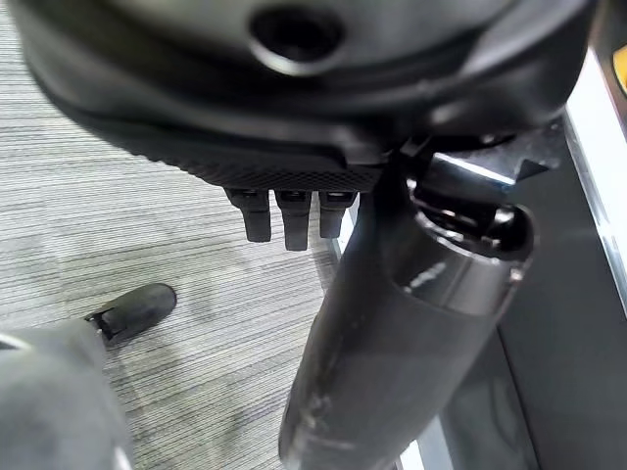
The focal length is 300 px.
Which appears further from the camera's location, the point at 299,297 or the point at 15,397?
the point at 299,297

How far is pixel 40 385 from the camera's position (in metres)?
0.19

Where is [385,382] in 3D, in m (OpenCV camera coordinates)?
(0.014, 0.034, 0.075)

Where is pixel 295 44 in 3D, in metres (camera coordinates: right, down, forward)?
(-0.005, -0.029, 0.043)

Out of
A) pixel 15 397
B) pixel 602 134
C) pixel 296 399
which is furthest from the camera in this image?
pixel 602 134

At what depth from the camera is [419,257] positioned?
0.200 feet

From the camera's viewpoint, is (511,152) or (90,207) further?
(90,207)

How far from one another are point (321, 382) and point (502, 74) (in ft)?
0.27

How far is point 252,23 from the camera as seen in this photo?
3.9 cm

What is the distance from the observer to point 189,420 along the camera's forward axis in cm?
53.9

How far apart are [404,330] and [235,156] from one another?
0.174ft

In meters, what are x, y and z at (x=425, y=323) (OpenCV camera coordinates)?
(0.021, 0.017, 0.065)

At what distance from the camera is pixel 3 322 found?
44.4cm

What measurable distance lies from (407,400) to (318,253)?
626 mm

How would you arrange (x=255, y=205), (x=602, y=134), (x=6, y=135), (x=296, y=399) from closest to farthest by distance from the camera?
(x=296, y=399)
(x=255, y=205)
(x=602, y=134)
(x=6, y=135)

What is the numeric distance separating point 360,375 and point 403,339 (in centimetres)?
1.8

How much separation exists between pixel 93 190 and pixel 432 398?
63.9 cm

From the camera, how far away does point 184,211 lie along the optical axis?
58.1 cm

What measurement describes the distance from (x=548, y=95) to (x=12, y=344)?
33.1cm

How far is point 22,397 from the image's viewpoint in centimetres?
17.2

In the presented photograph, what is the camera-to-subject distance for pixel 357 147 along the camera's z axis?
2.37 inches

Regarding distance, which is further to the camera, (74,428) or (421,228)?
(74,428)

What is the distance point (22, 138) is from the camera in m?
0.48
